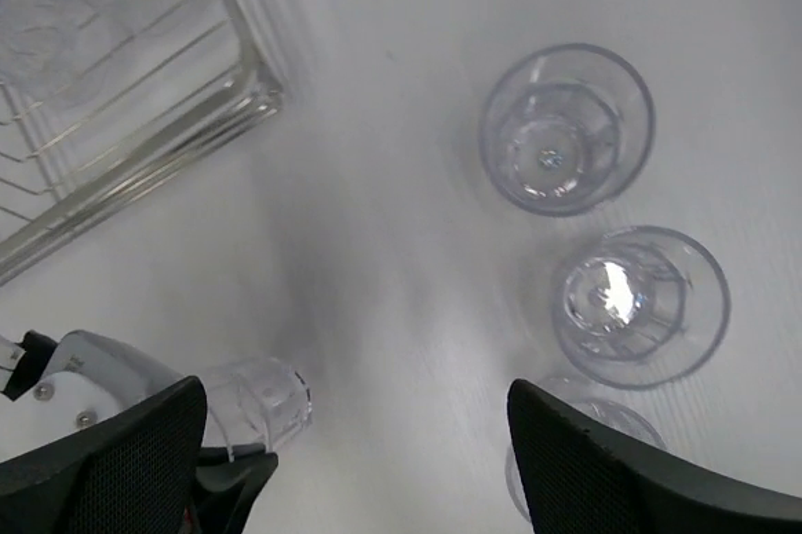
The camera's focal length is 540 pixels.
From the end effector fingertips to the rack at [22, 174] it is 43.3cm.
